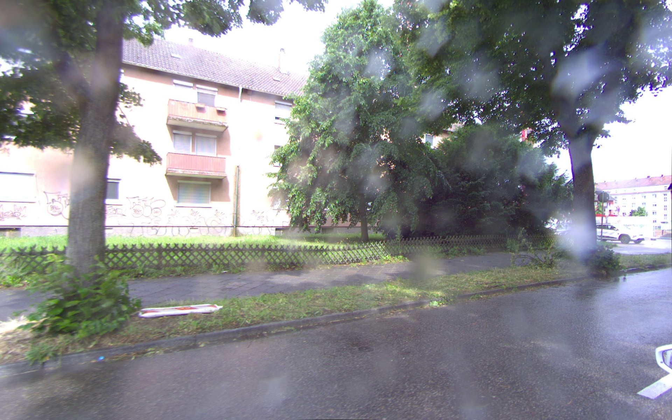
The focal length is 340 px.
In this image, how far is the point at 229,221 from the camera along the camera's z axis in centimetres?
2131

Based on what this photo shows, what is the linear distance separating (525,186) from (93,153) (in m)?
18.5

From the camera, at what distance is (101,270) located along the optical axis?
432 cm

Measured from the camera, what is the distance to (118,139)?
5.63 m

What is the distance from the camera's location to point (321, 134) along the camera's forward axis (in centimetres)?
1462

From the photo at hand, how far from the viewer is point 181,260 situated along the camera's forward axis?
8407mm

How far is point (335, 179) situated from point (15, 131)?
1147 centimetres

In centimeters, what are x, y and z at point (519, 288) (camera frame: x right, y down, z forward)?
(403, 163, 768)

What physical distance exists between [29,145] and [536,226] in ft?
64.3

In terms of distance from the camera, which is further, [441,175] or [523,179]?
[523,179]

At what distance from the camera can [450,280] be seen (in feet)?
24.6

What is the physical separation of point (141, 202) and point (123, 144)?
14705mm

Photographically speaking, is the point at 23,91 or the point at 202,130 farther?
the point at 202,130

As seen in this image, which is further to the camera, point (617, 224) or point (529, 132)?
point (617, 224)

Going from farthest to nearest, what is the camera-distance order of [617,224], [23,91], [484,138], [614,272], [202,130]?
[617,224] > [202,130] > [484,138] > [614,272] > [23,91]

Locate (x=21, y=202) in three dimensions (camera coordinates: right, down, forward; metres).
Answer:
(-15.04, -0.45, 16.33)

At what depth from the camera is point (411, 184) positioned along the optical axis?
15.3 meters

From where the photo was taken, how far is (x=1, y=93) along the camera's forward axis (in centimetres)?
415

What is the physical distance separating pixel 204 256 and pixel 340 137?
7149mm

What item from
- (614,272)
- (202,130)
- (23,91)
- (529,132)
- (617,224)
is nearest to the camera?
(23,91)

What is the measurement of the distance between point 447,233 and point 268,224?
11.8 metres

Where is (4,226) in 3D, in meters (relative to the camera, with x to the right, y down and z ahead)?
(-15.69, 0.63, 16.20)

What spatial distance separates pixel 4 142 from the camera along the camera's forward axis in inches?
200
